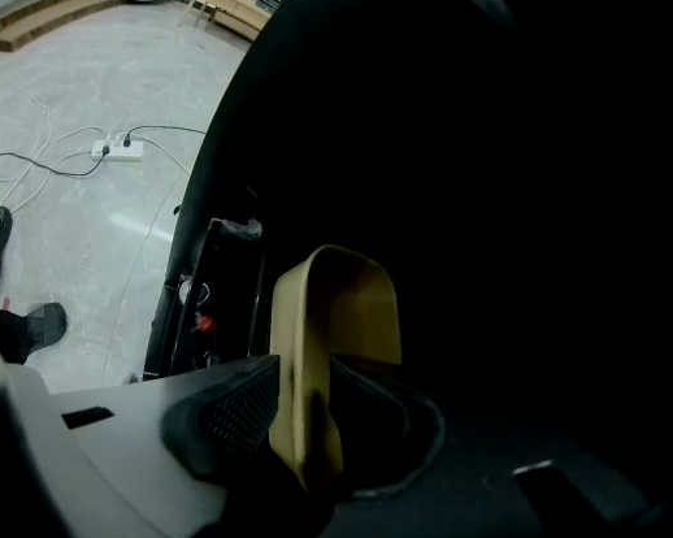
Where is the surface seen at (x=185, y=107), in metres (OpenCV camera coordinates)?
(-0.782, -0.874, 0.658)

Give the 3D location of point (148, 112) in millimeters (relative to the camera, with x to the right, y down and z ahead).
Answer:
(-875, -758, 508)

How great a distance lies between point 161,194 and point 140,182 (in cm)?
10.3

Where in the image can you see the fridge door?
(205, 298)

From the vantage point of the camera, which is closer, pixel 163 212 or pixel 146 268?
pixel 146 268

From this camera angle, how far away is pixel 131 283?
451 millimetres

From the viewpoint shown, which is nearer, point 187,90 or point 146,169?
point 146,169

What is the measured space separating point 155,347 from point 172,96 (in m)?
1.242

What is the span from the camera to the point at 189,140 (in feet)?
2.200

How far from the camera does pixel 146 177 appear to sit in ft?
1.688

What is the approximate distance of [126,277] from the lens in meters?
0.439

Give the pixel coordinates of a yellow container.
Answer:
[342, 298]

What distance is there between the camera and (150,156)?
0.527 meters

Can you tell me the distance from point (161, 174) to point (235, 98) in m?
0.855

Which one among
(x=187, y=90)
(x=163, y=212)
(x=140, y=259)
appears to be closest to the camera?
(x=140, y=259)

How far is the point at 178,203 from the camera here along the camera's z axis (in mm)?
614

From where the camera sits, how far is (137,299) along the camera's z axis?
0.457m

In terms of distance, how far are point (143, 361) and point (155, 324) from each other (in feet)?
0.478

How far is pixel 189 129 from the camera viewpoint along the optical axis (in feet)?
2.211

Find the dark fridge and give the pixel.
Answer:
[517, 125]
